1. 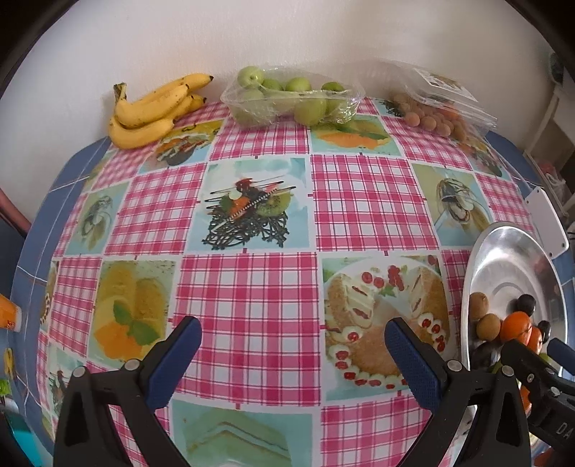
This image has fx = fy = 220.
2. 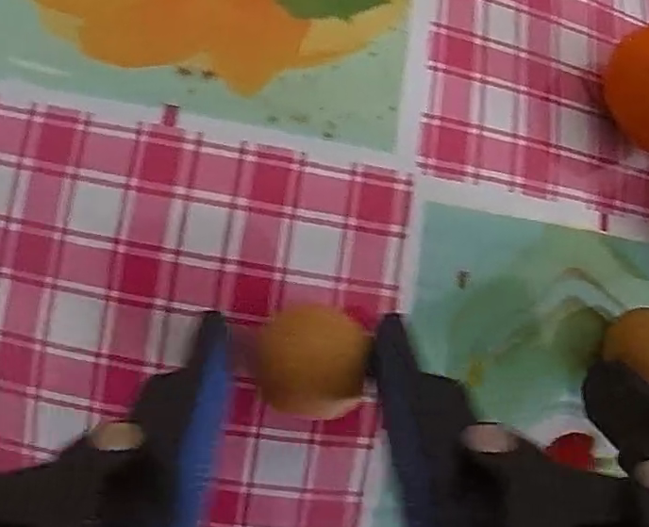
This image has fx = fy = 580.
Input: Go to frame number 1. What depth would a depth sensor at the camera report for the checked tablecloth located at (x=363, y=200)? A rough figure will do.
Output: ~21 centimetres.
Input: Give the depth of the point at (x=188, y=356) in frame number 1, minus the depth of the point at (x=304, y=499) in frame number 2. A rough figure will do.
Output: -5 centimetres.
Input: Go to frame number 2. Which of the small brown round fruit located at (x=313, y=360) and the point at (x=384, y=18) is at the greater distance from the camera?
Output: The point at (x=384, y=18).
